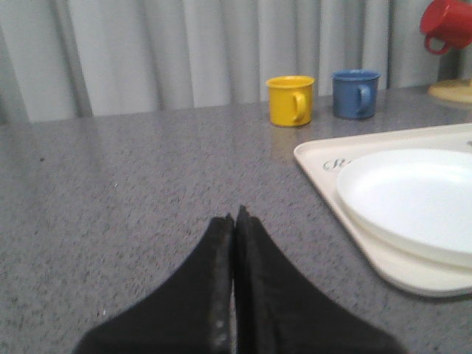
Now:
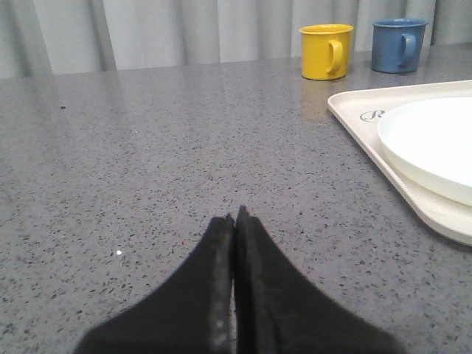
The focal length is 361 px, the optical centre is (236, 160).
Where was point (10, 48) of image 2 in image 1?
out of view
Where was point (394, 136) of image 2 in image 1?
[353, 186]
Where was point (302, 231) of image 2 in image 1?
hidden
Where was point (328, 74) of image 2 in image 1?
[294, 121]
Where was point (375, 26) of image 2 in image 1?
[334, 79]
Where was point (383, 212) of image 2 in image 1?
[344, 263]
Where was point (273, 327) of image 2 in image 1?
on the gripper
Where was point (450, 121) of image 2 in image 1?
[401, 170]
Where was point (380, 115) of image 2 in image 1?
[341, 164]
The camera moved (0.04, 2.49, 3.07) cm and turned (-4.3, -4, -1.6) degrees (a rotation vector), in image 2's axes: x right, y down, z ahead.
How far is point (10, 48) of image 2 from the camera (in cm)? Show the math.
Match in image 1: out of view, so can't triangulate
Depth by eye ≈ 67.6 cm
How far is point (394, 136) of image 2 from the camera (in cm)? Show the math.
Match in image 1: (353, 186)
Lens distortion: small
Without the rotation = (353, 186) rotated by (4.3, 4, 1.6) degrees = (381, 163)
Shift in y = 163 − 136 = 27 px
Pixels from centre = 163 − 160 = 3 px
Depth = (focal length × move down − pixels from centre × move ahead) ÷ shift = (361 × 2.49 − 3 × 3.07) ÷ 27 = (898.89 − 9.21) ÷ 27 = 889.68 ÷ 27 = 33.0 cm
